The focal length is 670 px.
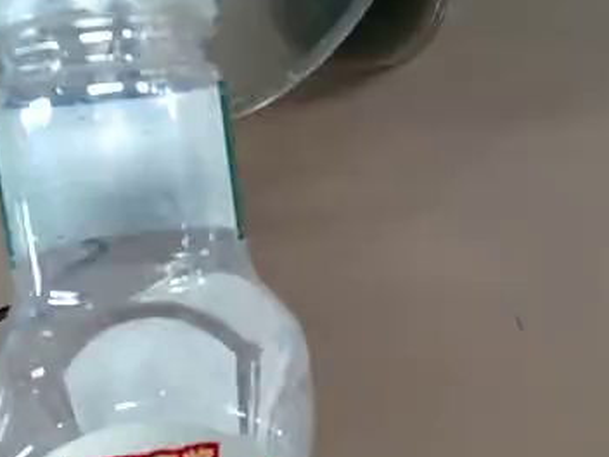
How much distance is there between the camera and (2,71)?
0.327ft

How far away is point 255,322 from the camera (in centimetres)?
10.7

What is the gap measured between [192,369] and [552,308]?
456 millimetres

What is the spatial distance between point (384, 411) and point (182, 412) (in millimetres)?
487

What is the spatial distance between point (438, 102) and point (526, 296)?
0.508 feet

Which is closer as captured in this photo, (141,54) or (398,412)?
(141,54)

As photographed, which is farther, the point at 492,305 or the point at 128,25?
the point at 492,305

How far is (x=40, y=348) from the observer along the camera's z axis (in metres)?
0.096

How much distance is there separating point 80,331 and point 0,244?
0.581 metres

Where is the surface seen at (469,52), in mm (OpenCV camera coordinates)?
(110, -118, 487)

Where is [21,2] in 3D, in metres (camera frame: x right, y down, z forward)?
(-0.041, -0.033, 0.097)

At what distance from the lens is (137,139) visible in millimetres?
101

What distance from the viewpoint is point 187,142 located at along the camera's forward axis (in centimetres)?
10.5

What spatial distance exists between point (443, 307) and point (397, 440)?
0.125 metres

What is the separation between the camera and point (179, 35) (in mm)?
106

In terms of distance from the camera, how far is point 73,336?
0.096 metres

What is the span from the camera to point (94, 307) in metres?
0.097

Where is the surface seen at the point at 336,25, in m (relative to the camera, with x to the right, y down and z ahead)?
(0.011, -0.071, 0.250)

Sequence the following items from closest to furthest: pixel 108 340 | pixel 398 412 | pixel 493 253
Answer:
pixel 108 340 < pixel 493 253 < pixel 398 412

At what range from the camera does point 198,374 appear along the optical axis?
0.097 metres

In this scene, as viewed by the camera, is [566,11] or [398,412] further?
[398,412]

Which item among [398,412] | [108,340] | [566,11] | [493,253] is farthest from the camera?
[398,412]

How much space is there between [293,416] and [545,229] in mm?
428
